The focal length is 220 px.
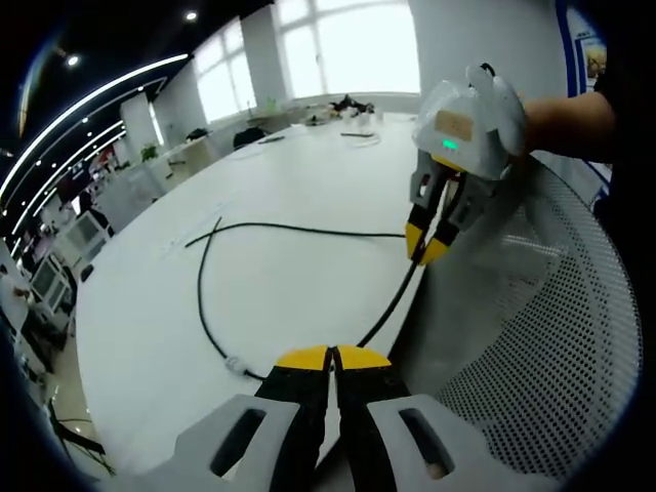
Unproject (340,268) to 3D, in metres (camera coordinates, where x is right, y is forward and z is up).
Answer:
(0.015, 0.355, -0.034)

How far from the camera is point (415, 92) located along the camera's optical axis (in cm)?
166.4

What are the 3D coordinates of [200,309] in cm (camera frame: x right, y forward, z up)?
(-22.9, 31.9, -10.8)

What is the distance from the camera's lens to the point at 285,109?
2220mm

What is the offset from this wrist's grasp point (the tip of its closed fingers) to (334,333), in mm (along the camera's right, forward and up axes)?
(1, 155, -55)

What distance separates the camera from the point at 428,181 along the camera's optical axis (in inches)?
7.08

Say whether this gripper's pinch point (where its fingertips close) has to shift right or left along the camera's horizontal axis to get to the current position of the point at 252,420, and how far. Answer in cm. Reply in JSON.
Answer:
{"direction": "left", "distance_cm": 3.0}

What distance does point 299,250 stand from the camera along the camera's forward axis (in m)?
0.400

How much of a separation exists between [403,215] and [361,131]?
32.05 inches

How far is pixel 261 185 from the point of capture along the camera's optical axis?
2.167ft

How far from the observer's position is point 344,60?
5.635 ft

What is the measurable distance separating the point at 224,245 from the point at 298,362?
424 mm

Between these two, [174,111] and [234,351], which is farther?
[174,111]

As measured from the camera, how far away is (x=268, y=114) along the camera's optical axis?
7.580 feet

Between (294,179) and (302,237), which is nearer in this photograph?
(302,237)

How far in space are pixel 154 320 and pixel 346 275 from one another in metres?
0.391

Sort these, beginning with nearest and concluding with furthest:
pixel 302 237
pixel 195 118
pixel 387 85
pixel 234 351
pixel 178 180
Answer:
1. pixel 234 351
2. pixel 302 237
3. pixel 387 85
4. pixel 195 118
5. pixel 178 180

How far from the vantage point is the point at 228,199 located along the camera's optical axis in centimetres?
62.5

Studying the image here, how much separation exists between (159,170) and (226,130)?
189.3cm

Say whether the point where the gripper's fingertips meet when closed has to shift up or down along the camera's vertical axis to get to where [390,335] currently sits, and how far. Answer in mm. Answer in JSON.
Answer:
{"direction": "down", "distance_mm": 55}

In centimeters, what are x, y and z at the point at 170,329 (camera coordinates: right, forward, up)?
(-28.9, 29.0, -14.7)

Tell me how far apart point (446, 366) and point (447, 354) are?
17 millimetres

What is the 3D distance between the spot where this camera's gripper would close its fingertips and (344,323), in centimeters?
17.1

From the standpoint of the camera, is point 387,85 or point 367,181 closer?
point 367,181

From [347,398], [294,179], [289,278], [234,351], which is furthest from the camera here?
[294,179]

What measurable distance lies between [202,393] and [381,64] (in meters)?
2.600

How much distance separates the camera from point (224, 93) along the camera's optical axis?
2.653 meters
